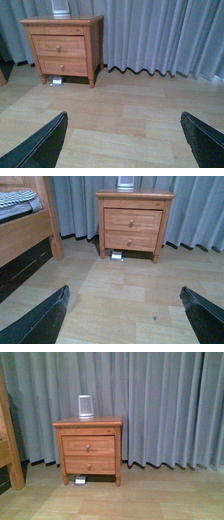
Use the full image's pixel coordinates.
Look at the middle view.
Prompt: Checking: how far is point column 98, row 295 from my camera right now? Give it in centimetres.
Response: 80.0cm

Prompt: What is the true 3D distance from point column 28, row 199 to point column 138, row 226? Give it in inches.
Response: 26.3in

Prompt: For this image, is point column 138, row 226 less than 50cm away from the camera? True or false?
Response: false

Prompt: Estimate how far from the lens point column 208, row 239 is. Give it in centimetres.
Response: 120.2cm

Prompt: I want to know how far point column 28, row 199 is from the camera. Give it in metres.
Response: 0.748m

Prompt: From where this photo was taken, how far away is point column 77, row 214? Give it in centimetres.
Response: 124.0cm

